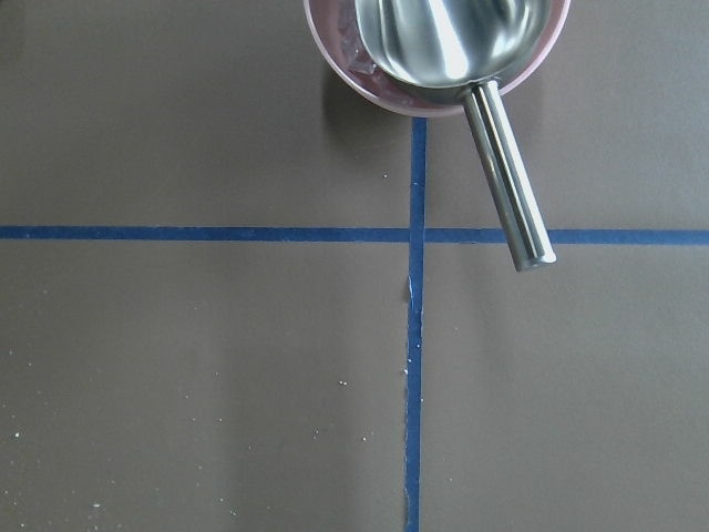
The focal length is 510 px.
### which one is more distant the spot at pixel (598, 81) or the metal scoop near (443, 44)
the spot at pixel (598, 81)

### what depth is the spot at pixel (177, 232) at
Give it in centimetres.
~37.1 centimetres

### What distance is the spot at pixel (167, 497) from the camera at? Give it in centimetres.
~37.3 centimetres

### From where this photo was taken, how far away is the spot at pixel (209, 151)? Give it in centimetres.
~36.8 centimetres

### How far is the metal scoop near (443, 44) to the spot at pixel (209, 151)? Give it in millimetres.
~184 millimetres

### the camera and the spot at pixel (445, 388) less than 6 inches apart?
no

